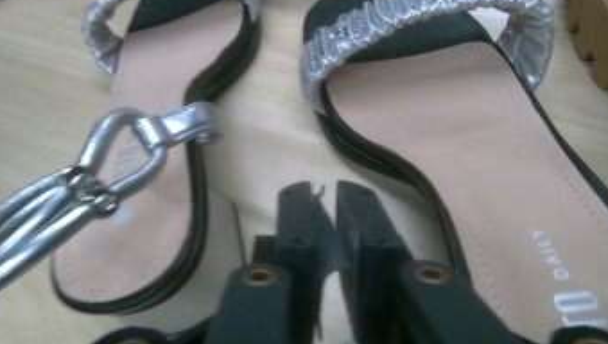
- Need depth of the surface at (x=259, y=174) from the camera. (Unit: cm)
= 18.3
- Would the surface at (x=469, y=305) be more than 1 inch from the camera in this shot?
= Yes
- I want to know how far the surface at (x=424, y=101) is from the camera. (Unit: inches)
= 6.6
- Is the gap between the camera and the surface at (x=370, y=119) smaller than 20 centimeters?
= Yes
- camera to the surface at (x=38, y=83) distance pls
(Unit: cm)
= 25.1
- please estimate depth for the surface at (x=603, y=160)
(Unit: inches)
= 6.1
